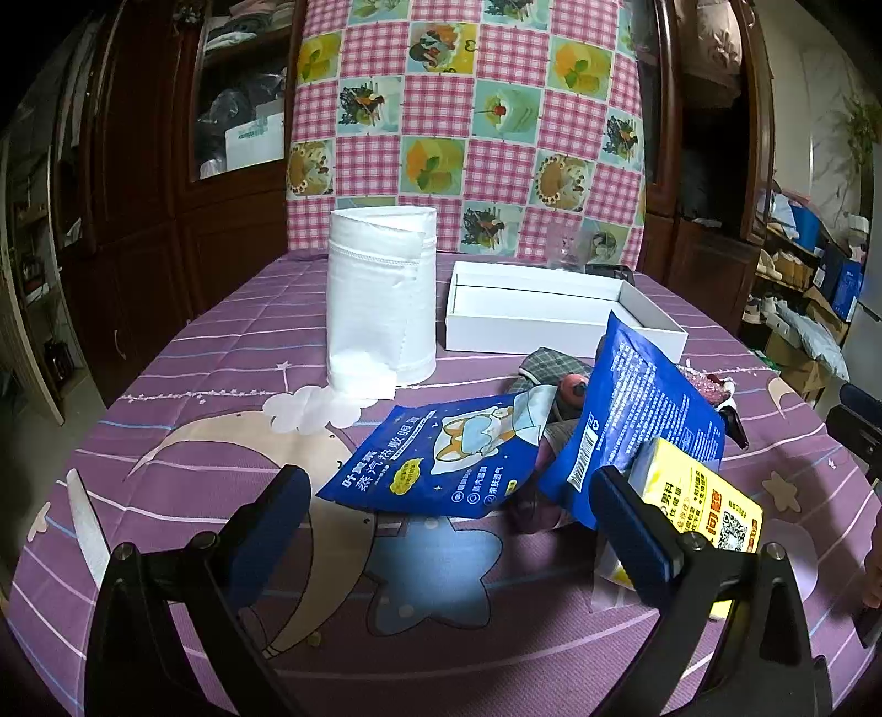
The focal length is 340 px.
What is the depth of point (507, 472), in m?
0.140
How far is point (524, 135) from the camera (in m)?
0.498
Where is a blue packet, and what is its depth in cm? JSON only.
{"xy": [457, 456], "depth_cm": 16.8}
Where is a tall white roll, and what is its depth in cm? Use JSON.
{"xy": [381, 250], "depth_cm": 21.5}
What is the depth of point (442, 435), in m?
0.191
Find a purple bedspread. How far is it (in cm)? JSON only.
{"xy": [491, 626], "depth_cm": 12.3}
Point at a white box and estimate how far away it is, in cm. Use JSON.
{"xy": [500, 307], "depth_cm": 43.1}
